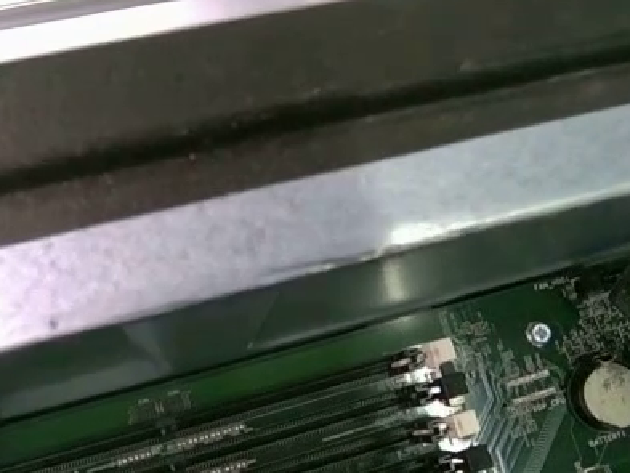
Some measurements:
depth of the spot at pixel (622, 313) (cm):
21.3
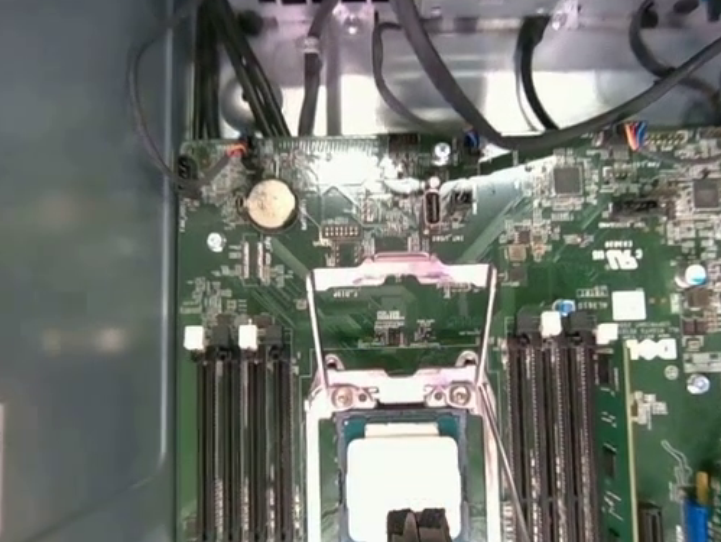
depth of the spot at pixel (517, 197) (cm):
24.0
